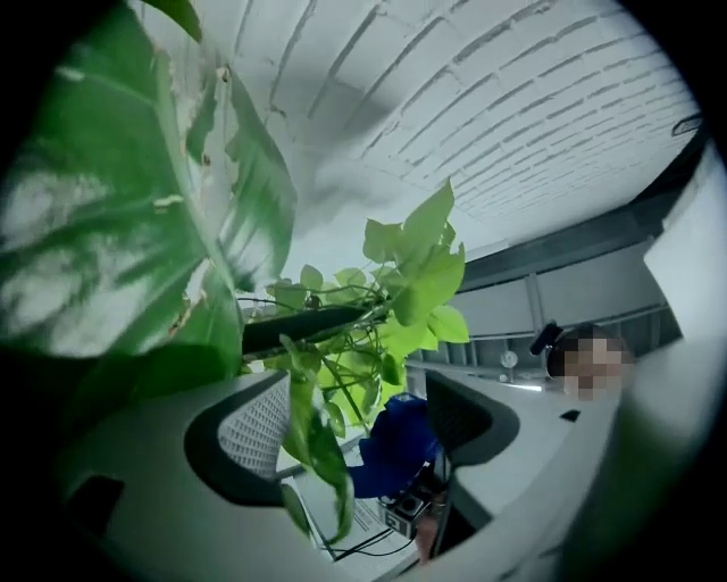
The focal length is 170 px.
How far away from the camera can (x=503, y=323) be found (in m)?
1.521

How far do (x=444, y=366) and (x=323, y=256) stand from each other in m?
2.609

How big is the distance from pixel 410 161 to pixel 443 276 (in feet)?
0.992

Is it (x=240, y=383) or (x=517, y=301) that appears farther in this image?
(x=517, y=301)

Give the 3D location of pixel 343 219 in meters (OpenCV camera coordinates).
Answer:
(-0.063, -0.235, 0.558)

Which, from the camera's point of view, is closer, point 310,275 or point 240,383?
point 240,383

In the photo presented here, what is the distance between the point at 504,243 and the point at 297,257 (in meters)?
1.588

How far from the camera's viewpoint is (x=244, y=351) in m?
0.293

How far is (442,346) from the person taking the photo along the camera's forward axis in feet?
8.254

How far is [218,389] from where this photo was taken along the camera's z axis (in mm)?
63

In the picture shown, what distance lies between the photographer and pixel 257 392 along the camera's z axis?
7.2 centimetres

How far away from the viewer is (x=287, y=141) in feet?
0.778

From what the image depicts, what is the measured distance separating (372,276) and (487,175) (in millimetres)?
542

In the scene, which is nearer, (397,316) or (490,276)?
(397,316)

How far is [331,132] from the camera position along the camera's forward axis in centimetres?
24.2

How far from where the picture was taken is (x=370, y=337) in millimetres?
544

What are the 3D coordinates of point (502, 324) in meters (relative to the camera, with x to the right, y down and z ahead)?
(1.511, 0.384, 1.530)

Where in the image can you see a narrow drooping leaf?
[314, 438]
